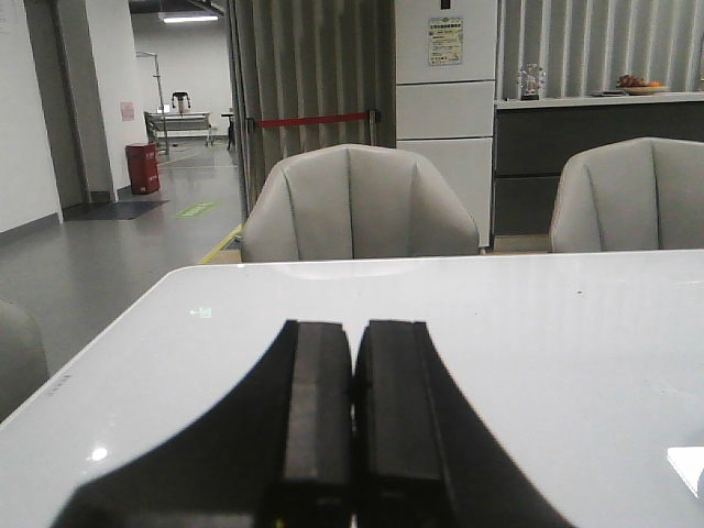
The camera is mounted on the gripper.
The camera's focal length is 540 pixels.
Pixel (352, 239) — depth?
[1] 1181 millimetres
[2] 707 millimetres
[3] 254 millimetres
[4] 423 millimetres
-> 1
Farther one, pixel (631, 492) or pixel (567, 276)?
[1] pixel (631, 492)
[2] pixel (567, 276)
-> 2
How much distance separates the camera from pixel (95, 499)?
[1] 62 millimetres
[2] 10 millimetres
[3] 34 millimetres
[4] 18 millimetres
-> 1
